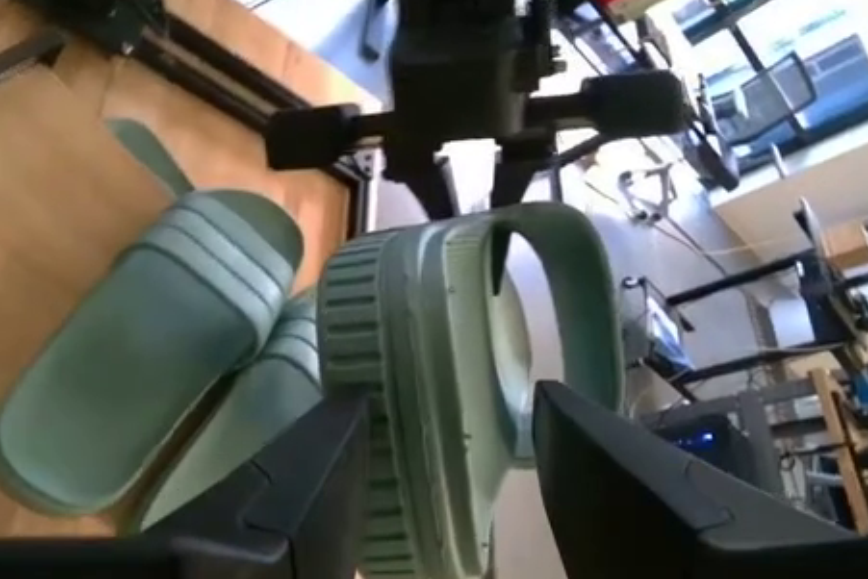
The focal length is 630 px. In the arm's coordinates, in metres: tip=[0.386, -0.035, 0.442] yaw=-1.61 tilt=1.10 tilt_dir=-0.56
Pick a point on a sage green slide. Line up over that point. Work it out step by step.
Sage green slide: at (437, 395)
Going straight down, the gripper lands at: (441, 412)
Offset right in the picture: about -0.001 m
Offset up in the picture: about 0.004 m
Picture right, in the arm's axes = (cos(yaw), sin(yaw)) = (cos(-1.61), sin(-1.61)) = (-0.039, -0.999)
Picture up, in the arm's axes = (-sin(yaw), cos(yaw)) = (0.999, -0.039)
Move = offset right * picture right + offset up * picture up = -0.001 * (-0.039, -0.999) + 0.004 * (0.999, -0.039) = (0.004, 0.001) m
Target = tip + move = (0.386, -0.035) + (0.004, 0.001) = (0.390, -0.034) m
Distance to move = sqrt(0.004^2 + 0.001^2) = 0.004 m
Lined up to begin with (within 0.02 m)? 0.004 < 0.02, so yes
